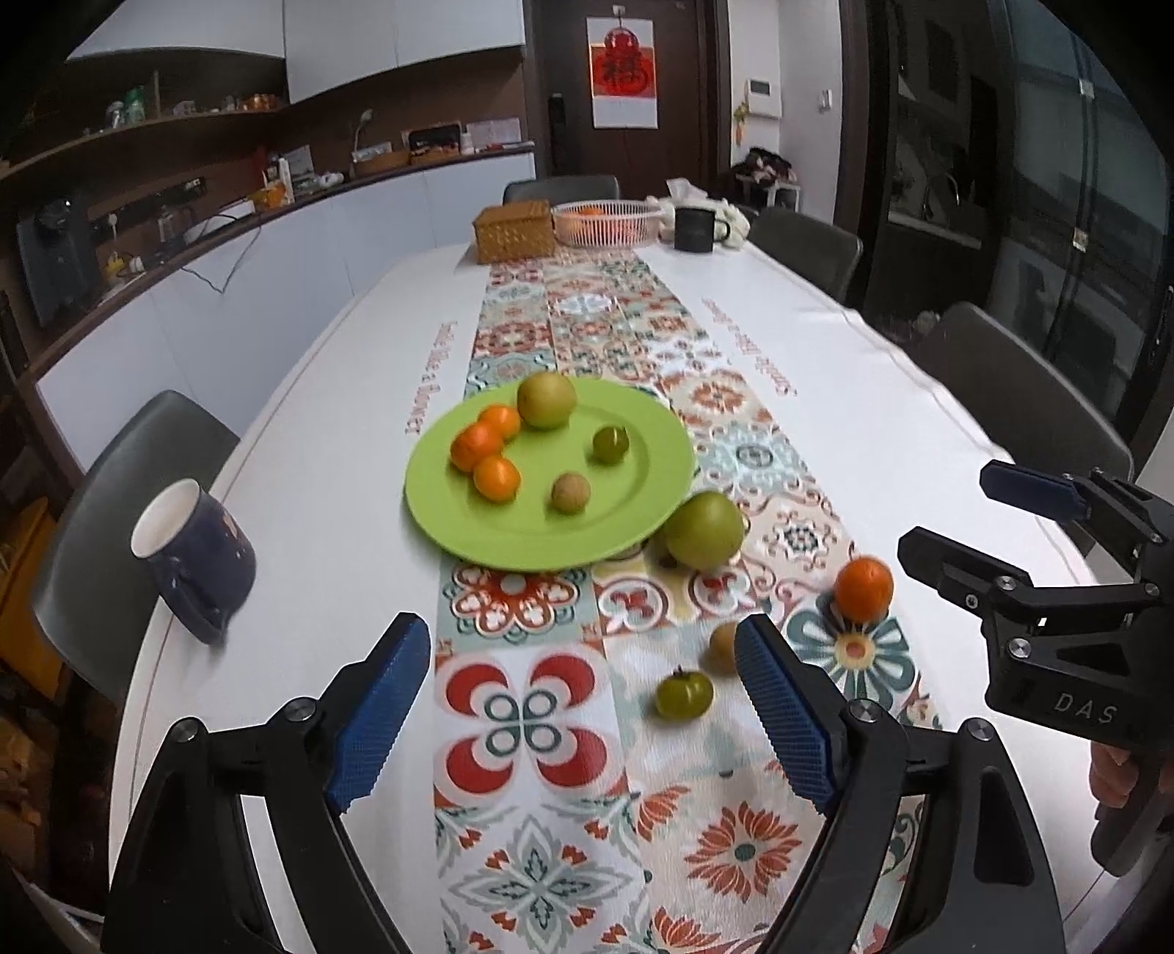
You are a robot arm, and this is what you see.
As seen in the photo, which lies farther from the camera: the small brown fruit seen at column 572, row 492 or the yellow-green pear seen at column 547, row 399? yellow-green pear
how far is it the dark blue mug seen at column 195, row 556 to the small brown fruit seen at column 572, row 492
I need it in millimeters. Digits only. 274
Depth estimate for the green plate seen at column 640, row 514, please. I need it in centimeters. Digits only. 29.5
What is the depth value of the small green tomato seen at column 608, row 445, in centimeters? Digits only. 33.5
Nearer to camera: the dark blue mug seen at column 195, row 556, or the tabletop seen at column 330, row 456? dark blue mug
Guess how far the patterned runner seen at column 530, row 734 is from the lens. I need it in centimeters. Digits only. 21.1
